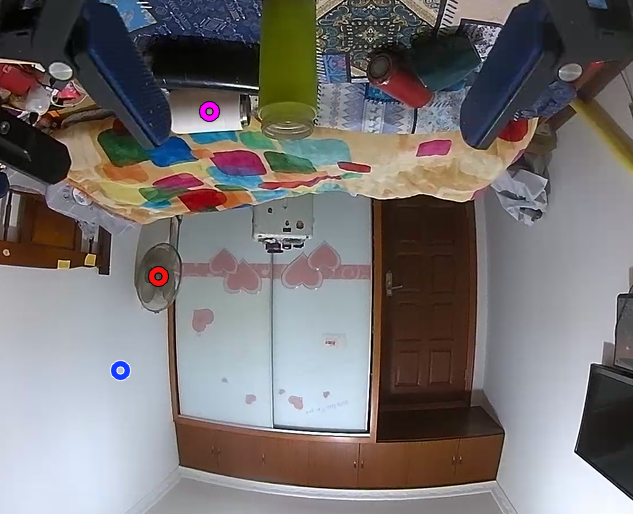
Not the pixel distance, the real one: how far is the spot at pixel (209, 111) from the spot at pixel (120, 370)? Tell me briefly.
Estimated: 1.94m.
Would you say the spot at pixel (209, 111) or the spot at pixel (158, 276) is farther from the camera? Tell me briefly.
The farther one is the spot at pixel (158, 276).
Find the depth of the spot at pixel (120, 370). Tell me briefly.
That's 1.84m.
